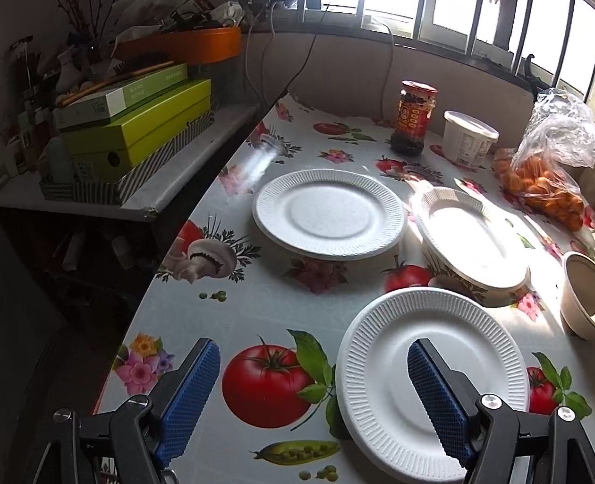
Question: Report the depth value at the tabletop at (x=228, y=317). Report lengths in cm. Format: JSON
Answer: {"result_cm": 23.7}

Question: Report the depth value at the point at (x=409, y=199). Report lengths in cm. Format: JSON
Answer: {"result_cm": 38.2}

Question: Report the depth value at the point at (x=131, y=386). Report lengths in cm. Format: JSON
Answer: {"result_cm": 18.2}

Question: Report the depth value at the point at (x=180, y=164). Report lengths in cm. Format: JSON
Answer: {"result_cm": 44.3}

